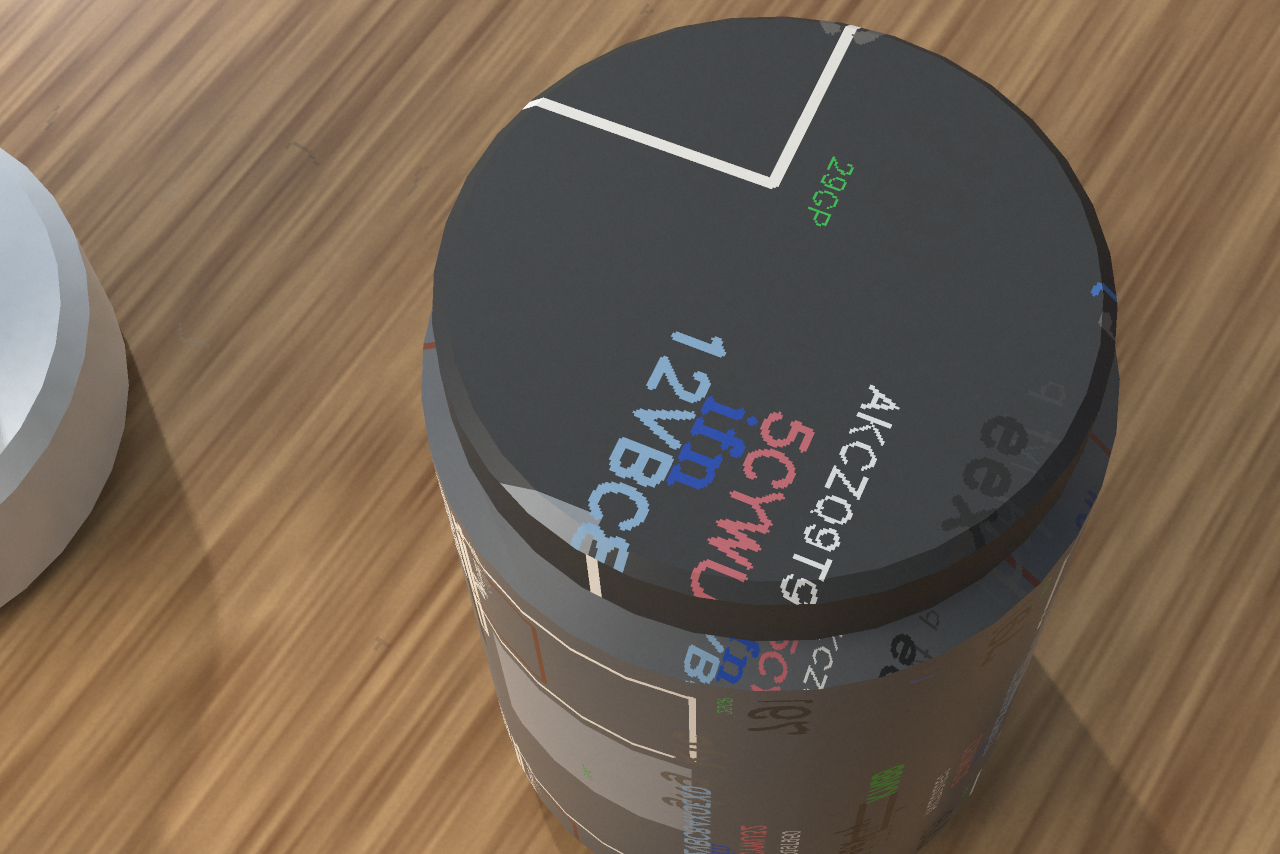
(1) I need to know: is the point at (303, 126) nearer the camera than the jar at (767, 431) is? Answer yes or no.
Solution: no
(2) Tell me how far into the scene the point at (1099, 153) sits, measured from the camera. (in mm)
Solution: 400
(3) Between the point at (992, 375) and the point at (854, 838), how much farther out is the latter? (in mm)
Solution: 69
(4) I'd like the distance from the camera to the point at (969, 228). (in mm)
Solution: 239
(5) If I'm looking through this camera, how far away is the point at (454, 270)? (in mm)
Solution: 238
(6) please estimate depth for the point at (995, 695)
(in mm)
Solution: 274
